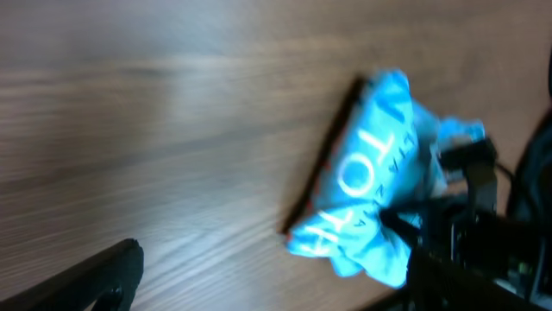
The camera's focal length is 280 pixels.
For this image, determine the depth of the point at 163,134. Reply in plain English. Somewhere near 0.239 m.
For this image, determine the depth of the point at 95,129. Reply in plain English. Somewhere near 0.219 m.
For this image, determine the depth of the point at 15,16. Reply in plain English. Somewhere near 0.185 m.
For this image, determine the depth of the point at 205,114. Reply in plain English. Somewhere near 0.248 m.
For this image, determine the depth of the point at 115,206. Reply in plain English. Somewhere near 0.239 m.
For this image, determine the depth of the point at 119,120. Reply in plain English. Somewhere near 0.224 m.
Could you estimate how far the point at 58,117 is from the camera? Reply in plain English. About 0.208 m.
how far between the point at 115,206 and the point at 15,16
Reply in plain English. ~0.150 m
